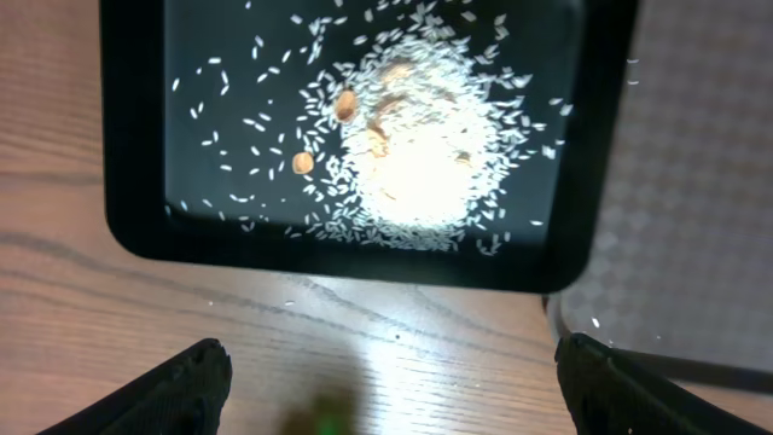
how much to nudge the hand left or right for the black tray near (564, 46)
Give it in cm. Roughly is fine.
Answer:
11 cm to the right
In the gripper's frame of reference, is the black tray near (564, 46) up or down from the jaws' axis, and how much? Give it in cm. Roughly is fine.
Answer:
6 cm up
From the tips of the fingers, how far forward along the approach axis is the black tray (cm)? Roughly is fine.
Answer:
19 cm
